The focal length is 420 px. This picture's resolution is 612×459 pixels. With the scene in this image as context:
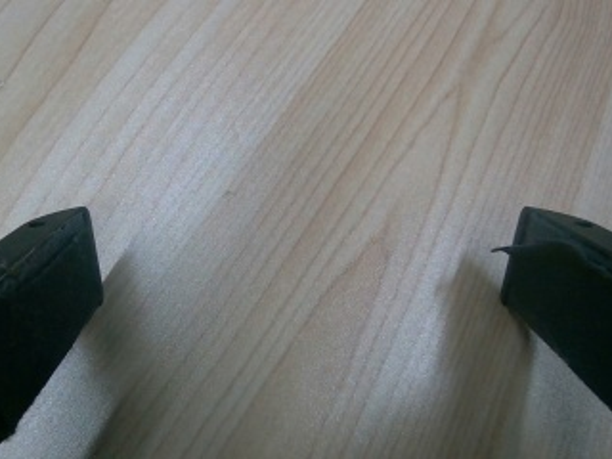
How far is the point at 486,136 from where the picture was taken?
116 millimetres

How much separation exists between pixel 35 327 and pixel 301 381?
0.052m

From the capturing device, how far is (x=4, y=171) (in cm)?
10.1

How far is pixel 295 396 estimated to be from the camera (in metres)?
0.088

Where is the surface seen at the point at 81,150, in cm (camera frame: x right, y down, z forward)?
(-6.0, -2.1, 10.5)

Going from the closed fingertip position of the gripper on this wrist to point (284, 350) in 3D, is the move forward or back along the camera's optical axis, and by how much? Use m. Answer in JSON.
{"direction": "back", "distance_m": 0.021}

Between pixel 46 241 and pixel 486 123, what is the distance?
0.364 feet

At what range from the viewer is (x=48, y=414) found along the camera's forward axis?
3.22 inches

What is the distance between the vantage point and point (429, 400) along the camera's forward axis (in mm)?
90

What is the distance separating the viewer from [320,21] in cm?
12.8

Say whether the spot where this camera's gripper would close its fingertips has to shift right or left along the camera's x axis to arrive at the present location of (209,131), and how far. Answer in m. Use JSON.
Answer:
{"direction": "left", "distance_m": 0.027}

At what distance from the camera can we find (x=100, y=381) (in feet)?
0.279

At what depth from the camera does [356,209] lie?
0.345ft

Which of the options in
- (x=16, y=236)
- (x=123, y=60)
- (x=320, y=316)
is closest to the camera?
(x=16, y=236)

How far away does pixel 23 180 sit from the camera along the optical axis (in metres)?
0.101

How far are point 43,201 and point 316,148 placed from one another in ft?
0.234

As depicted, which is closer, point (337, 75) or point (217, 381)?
point (217, 381)

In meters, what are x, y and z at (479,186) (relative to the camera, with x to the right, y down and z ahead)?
(0.044, -0.011, 0.110)

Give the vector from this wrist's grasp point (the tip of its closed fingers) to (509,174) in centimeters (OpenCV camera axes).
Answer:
(5.2, -1.6, 0.0)

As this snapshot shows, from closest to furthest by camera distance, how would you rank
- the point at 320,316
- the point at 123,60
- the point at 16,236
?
the point at 16,236 → the point at 320,316 → the point at 123,60

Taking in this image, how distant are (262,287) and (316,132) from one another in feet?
0.147

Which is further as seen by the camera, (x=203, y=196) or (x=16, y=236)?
(x=203, y=196)

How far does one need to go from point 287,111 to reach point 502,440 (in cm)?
9.2

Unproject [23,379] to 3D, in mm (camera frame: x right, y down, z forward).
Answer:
(-42, 23, 58)

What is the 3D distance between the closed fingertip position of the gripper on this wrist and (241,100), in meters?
0.042

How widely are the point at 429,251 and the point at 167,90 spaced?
83 millimetres

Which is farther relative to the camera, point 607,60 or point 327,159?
point 607,60
